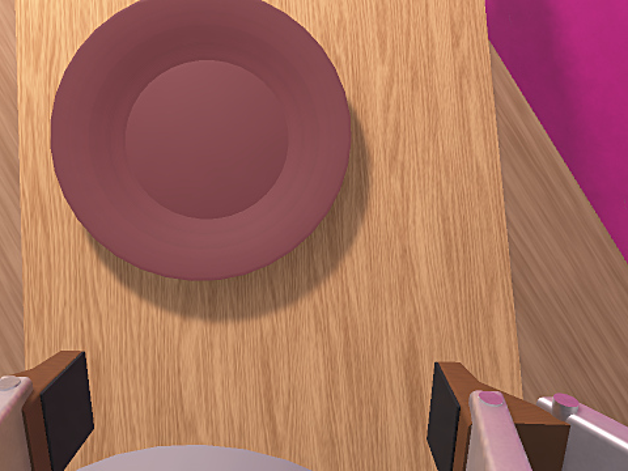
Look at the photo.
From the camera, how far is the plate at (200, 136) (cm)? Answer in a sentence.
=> It's about 36.0 centimetres away.
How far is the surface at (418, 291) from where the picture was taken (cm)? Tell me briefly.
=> Somewhere near 36.8 centimetres.
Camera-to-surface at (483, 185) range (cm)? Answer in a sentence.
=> Its depth is about 37.8 centimetres.
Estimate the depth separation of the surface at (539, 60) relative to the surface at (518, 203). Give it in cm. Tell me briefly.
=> Around 31.0 centimetres, I think.
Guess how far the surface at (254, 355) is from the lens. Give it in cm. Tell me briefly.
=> Somewhere near 35.6 centimetres.
